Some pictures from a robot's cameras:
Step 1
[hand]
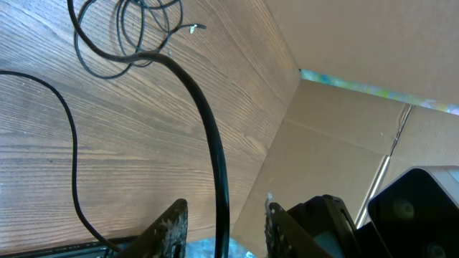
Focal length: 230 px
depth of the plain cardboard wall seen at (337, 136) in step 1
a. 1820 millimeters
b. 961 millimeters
b
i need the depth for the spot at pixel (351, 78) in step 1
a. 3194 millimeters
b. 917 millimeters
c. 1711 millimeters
b
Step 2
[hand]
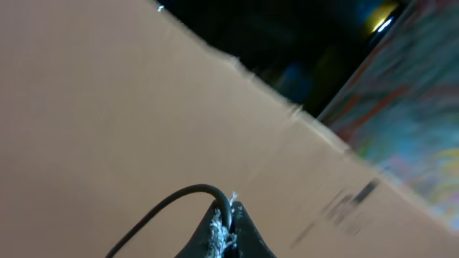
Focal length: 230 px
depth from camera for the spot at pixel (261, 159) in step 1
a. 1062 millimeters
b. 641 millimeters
a
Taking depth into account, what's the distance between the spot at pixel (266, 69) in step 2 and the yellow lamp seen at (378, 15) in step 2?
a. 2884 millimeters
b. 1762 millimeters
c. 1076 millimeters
c
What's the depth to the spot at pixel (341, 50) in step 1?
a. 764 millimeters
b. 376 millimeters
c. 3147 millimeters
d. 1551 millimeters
a
